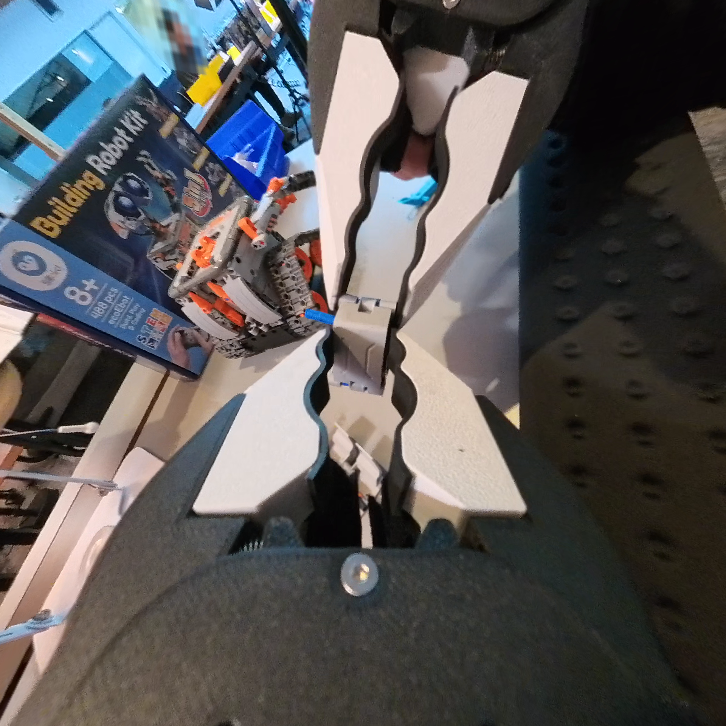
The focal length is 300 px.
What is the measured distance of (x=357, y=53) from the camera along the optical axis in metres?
0.112

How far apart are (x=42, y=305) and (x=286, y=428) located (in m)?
0.364

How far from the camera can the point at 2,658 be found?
37.4 cm

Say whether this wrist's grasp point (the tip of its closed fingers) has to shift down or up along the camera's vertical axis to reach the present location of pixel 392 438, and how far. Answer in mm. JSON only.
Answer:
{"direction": "down", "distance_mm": 73}

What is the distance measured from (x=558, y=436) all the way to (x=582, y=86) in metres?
0.224

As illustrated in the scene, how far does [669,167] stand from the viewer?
0.600ft

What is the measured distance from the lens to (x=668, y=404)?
135 mm

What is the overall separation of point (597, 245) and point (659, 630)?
185 millimetres

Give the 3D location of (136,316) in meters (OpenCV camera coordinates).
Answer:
(-0.267, -0.055, 0.359)

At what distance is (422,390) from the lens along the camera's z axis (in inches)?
3.73

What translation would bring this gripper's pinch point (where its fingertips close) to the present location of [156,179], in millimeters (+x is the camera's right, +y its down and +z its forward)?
(-260, -215, 231)

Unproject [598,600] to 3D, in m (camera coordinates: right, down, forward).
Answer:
(0.038, 0.039, 0.049)

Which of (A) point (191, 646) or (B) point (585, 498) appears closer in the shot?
(A) point (191, 646)

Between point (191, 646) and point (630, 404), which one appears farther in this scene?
point (630, 404)

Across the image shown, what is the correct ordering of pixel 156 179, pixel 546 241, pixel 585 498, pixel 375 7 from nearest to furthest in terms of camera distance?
pixel 375 7
pixel 585 498
pixel 546 241
pixel 156 179

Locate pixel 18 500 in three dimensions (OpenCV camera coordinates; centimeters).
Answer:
(-316.8, 126.7, 280.0)

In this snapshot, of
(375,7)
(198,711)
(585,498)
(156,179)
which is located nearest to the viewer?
(198,711)

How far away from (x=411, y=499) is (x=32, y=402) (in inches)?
62.59

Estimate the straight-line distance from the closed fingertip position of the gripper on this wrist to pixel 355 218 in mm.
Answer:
51

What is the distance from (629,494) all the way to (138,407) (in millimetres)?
595

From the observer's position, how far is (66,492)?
49.3 cm

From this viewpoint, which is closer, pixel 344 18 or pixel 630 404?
pixel 344 18

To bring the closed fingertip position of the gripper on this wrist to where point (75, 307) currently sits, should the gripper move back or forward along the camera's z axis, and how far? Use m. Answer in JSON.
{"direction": "forward", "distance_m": 0.161}

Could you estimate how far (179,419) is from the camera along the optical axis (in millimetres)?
402

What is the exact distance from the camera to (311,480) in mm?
69

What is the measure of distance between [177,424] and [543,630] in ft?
1.462

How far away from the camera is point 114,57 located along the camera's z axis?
4.982m
